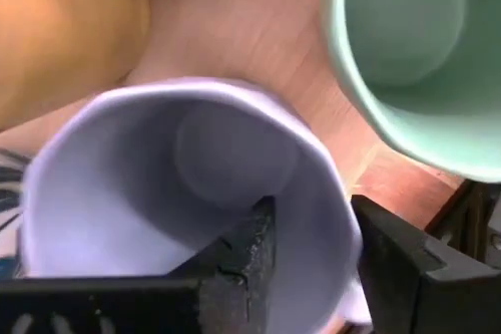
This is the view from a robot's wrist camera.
[request] Is my end effector aligned on the green mug inside 0.05 m? Yes or no?
[reply] No.
[request] How far forward is the green mug, measured from the fingertips along where the gripper points, in m?
[reply] 0.060
